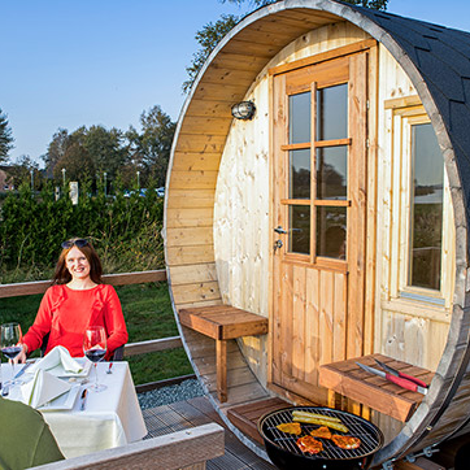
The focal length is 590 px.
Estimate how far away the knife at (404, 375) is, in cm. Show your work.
Edge pixels: (375, 361), (428, 387)
Physical size parallel to the image plane ≈ 33.4 cm
Size in the image = √((428 − 375)² + (387 − 361)²) = 59 px
Distance = focal length × physical size ÷ size in the image = 590 × 33.4 ÷ 59 = 334.0 cm
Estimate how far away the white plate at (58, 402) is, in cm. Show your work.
Edge pixels: (41, 411), (81, 386)
Physical size parallel to the image plane ≈ 22.2 cm
Size in the image = √((81 − 41)² + (411 − 386)²) = 47 px
Distance = focal length × physical size ÷ size in the image = 590 × 22.2 ÷ 47 = 278.7 cm
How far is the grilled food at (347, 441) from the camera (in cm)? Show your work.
Edge pixels: (330, 439), (361, 442)
Physical size parallel to the image plane ≈ 17.3 cm
Size in the image = √((361 − 330)² + (442 − 439)²) = 31 px
Distance = focal length × physical size ÷ size in the image = 590 × 17.3 ÷ 31 = 329.3 cm
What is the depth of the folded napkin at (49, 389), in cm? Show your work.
Edge pixels: (56, 376), (28, 405)
Physical size parallel to the image plane ≈ 18.7 cm
Size in the image = √((56 − 28)² + (405 − 376)²) = 40 px
Distance = focal length × physical size ÷ size in the image = 590 × 18.7 ÷ 40 = 275.8 cm
